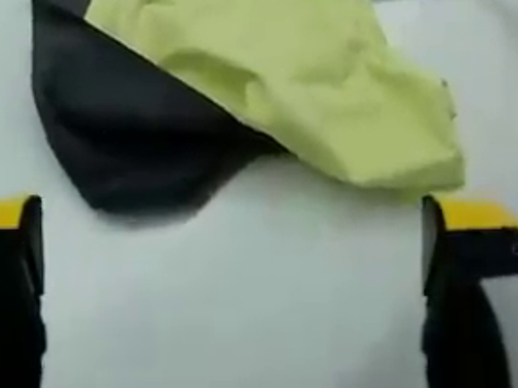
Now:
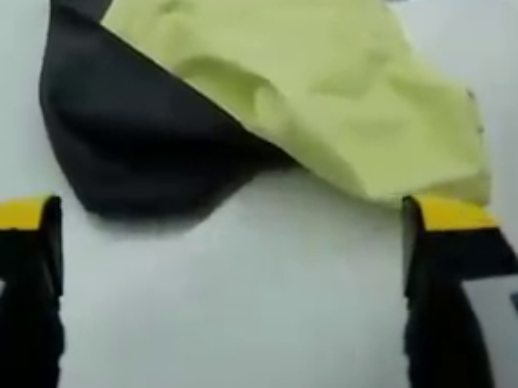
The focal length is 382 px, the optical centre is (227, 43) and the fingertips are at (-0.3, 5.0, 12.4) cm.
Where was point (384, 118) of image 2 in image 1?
[364, 106]
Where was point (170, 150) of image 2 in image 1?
[162, 144]
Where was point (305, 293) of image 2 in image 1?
[297, 279]
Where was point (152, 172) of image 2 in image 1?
[145, 165]
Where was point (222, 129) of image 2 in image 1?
[215, 121]
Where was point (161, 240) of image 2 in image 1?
[157, 233]
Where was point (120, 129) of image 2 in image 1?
[110, 123]
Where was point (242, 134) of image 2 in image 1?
[234, 126]
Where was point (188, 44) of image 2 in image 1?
[172, 36]
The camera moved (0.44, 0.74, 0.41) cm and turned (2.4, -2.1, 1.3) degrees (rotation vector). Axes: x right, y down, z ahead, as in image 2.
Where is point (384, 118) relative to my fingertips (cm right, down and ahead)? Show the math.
Match in image 1: (364, 106)
Lens distortion: too large to triangulate
Estimated depth ≈ 22.6 cm
Right of the camera ≈ 10.0 cm
Down from the camera ≈ 4.8 cm
Offset = (right, down, depth) - fingertips = (10.0, 4.8, 22.6) - (-0.3, 5.0, 12.4) = (10.3, -0.2, 10.2) cm
Between the fingers? no
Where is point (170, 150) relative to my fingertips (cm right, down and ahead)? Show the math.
Match in image 1: (162, 144)
Lens distortion: small
Without the rotation = (162, 144) rotated by (-2.4, 2.1, -1.3) degrees = (178, 162)
Disparity in y = 162 - 150 = 12 px
Pixels from centre = 162 - 43 = 119 px
Depth = (focal length × move down - pixels from centre × move ahead) / disparity = (382 × 0.74 - 119 × 0.41) / 12 = (282.68 - 48.79) / 12 = 233.89 / 12 = 19.5 cm
Right of the camera ≈ -3.0 cm
Down from the camera ≈ 5.7 cm
Offset = (right, down, depth) - fingertips = (-3.0, 5.7, 19.5) - (-0.3, 5.0, 12.4) = (-2.7, 0.7, 7.1) cm
Between the fingers? no
